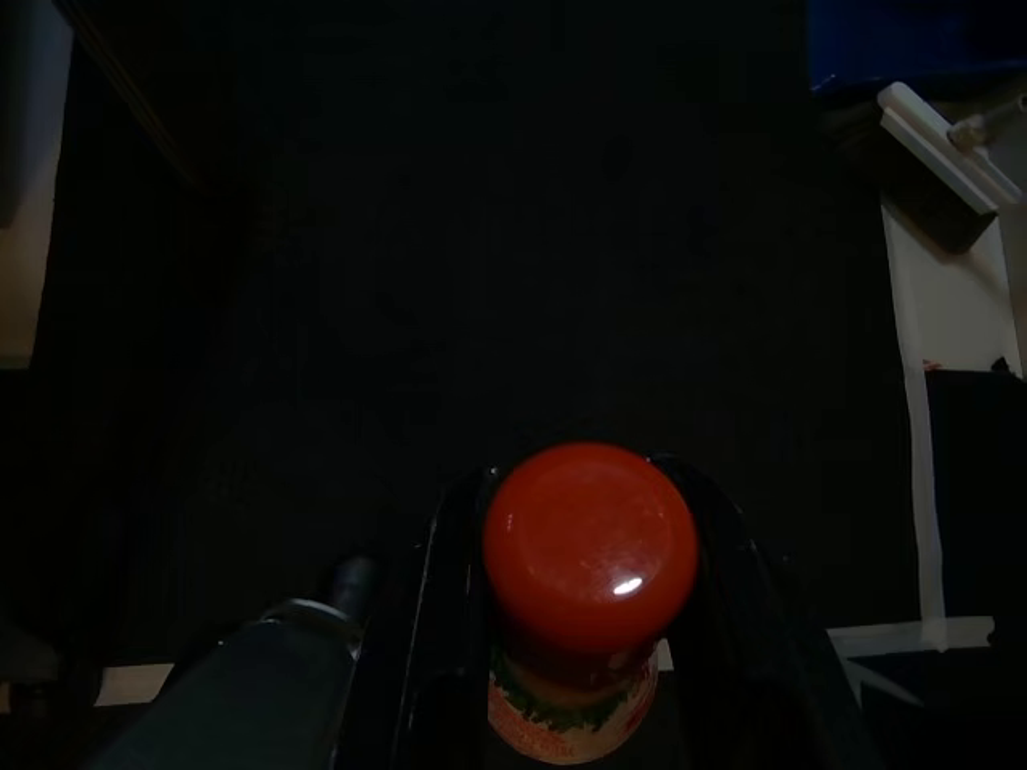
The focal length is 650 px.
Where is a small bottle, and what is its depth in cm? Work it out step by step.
Pixel: (589, 544)
Edge pixels: (498, 603), (682, 603)
Apparent size = 682 - 498 = 184 px
Real size ≈ 2.0 cm
Distance from the camera = focal length · real size / apparent size = 650 · 2.0 / 184 = 7.1 cm
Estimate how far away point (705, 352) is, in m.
0.661
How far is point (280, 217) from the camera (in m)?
0.662
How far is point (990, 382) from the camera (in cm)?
65.1
